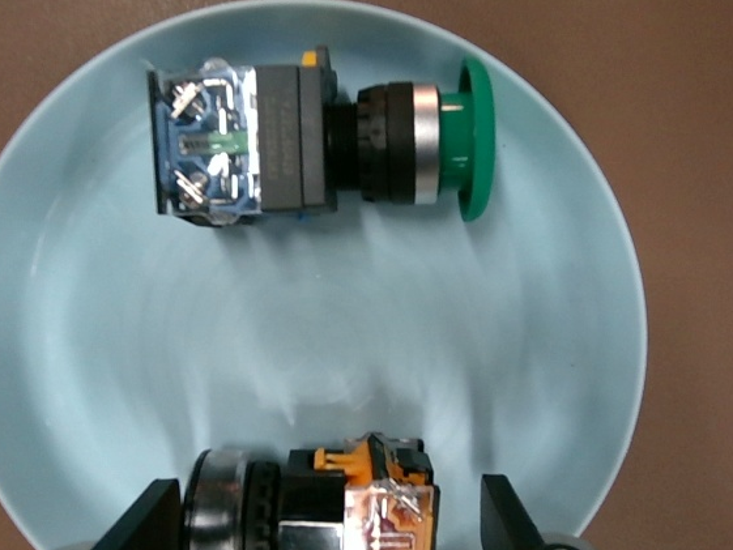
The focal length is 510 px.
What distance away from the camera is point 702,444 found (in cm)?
15.9

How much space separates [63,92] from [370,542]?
0.449 ft

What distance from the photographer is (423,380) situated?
0.15 m

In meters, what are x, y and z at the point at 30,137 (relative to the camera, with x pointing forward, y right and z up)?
(0.127, -0.084, 0.034)

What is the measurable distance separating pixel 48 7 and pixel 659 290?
0.637ft

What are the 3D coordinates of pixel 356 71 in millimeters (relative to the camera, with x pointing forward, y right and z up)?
(137, -3, 54)

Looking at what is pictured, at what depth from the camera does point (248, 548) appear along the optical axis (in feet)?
0.42

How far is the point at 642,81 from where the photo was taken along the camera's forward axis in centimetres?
14.6

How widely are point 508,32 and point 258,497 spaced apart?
145mm

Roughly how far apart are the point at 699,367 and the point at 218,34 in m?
0.17

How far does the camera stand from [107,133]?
138 mm

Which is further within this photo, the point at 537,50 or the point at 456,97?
the point at 537,50

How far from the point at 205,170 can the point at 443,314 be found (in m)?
0.08

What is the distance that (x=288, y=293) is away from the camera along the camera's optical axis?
0.15 m

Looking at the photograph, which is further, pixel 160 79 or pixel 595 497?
pixel 595 497

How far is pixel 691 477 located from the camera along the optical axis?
16.1 cm

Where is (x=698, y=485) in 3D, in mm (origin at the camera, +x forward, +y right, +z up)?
(161, 108, -69)

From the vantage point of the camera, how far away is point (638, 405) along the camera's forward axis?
137 millimetres

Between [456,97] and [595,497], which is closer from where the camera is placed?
[456,97]

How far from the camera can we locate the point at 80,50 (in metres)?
0.14
